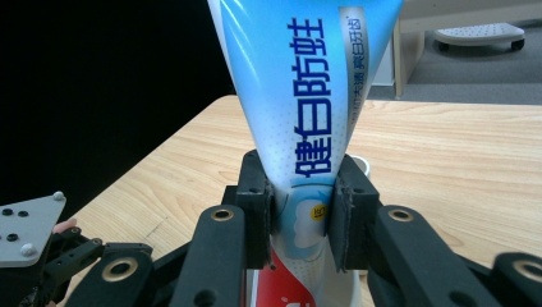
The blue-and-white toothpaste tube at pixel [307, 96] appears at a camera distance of 7 centimetres.
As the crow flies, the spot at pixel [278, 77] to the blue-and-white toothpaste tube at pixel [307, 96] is 1 centimetre.
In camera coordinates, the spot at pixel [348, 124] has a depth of 8 centimetres.
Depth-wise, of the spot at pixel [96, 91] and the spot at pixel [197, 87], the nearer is the spot at pixel [96, 91].
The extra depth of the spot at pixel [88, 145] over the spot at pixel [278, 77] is 111 centimetres.
